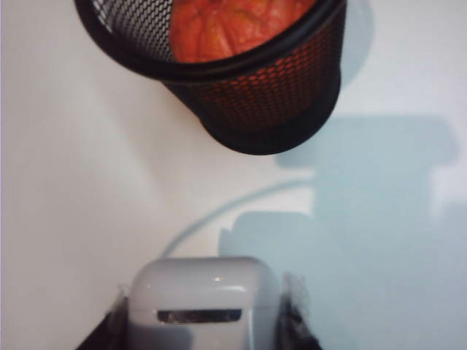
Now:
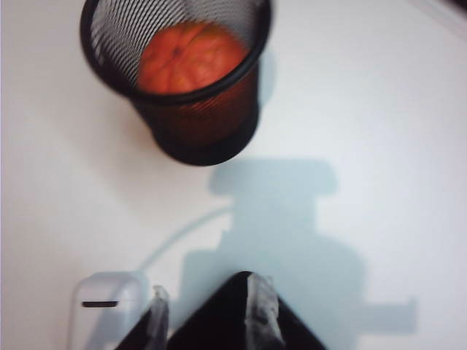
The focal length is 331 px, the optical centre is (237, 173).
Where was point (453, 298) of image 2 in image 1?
out of view
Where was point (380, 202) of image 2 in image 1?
out of view
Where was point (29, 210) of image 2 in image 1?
[51, 169]
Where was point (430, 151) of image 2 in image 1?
out of view
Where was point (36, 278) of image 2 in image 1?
[46, 243]
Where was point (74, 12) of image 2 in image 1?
out of view
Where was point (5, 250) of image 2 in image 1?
[24, 207]
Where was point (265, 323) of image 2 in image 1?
on the gripper
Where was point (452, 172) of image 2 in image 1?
out of view
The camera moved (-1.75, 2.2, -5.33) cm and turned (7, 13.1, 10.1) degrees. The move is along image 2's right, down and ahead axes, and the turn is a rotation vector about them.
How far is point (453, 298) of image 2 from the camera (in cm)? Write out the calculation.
Same point in image 1: out of view, so can't triangulate
Depth by eye ≈ 20.6 cm
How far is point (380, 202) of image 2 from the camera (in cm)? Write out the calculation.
Same point in image 1: out of view, so can't triangulate
Depth by eye ≈ 22.4 cm
